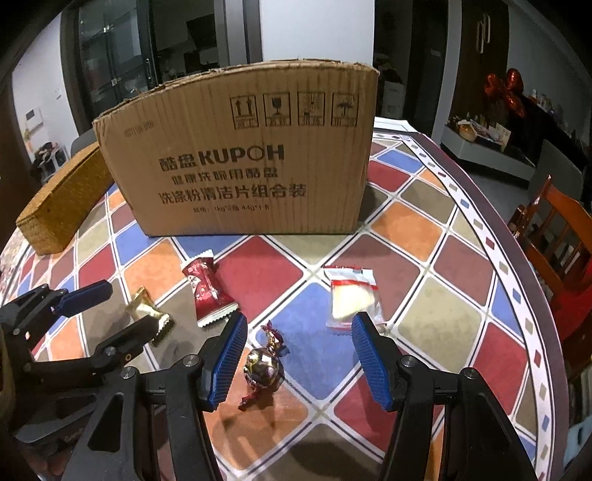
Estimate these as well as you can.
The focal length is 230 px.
farther from camera: pixel 117,183 or the foil bonbon at 263,366? Return JSON. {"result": "pixel 117,183"}
Give me the range from the camera to pixel 342,305. Give it in cm. Return JSON. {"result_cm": 16.0}
Pixel 194,100 is how far from the camera? Give it in cm. Return JSON. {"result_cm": 11.2}
distance from camera to pixel 485,168? Give it in cm. Return JSON. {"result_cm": 168.2}
